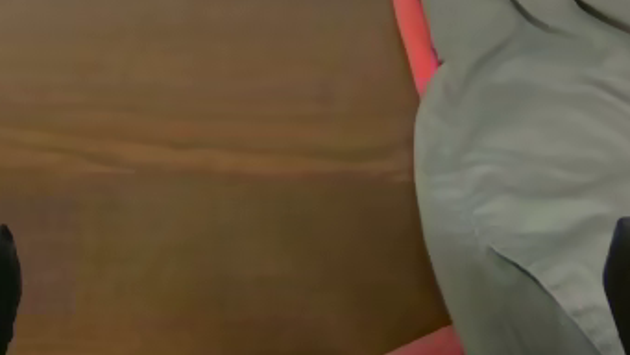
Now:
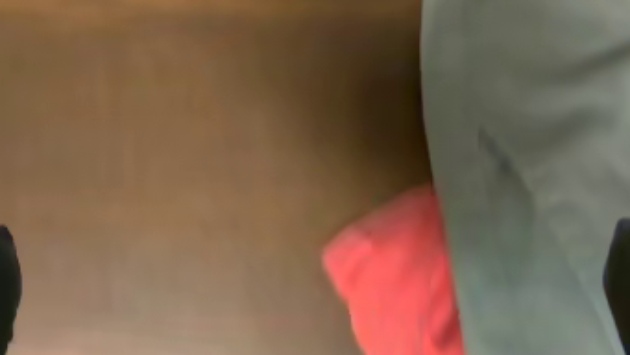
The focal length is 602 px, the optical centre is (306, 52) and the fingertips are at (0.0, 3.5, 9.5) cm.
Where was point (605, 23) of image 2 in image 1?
[590, 161]
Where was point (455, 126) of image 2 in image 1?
[459, 246]
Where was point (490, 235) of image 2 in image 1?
[513, 343]
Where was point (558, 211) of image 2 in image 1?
[585, 311]
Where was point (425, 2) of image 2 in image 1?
[416, 150]
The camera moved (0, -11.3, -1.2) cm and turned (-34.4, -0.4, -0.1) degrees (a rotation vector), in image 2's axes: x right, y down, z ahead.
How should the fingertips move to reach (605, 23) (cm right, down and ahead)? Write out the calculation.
Same point in image 1: (590, 161)
Lens distortion: small
Corrected for the turn = (590, 161) rotated by (34.4, 0.4, 0.1) degrees = (618, -217)
Disparity in y = -217 − 23 = -240 px
Pixels from centre = -217 − 52 = -269 px
Depth = (focal length × move down − pixels from centre × move ahead) / disparity = (602 × (-11.3) − (-269) × (-1.2)) / (-240) = (-6802.6 − 322.8) / (-240) = -7125.4 / (-240) = 29.7 cm
Right of the camera = (x − centre x) × depth / focal length = (605 − 306) × 29.7 / 602 = 14.8 cm
Down from the camera = (y − centre y) × depth / focal length = (23 − 52) × 29.7 / 602 = -1.4 cm
Offset = (right, down, depth) − fingertips = (14.8, -1.4, 29.7) − (0.0, 3.5, 9.5) = (14.8, -4.9, 20.2) cm
Would closing now pinch that exact spot? no
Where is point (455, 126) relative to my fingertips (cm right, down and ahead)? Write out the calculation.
Same point in image 1: (459, 246)
Lens distortion: small
Corrected for the turn = (459, 246) rotated by (34.4, 0.4, 0.1) degrees = (462, -126)
Disparity in y = -126 − 126 = -252 px
Pixels from centre = -126 − 52 = -178 px
Depth = (focal length × move down − pixels from centre × move ahead) / disparity = (602 × (-11.3) − (-178) × (-1.2)) / (-252) = (-6802.6 − 213.6) / (-252) = -7016.2 / (-252) = 27.8 cm
Right of the camera = (x − centre x) × depth / focal length = (455 − 306) × 27.8 / 602 = 6.9 cm
Down from the camera = (y − centre y) × depth / focal length = (126 − 52) × 27.8 / 602 = 3.4 cm
Offset = (right, down, depth) − fingertips = (6.9, 3.4, 27.8) − (0.0, 3.5, 9.5) = (6.9, -0.1, 18.3) cm
Would closing now pinch that exact spot? no
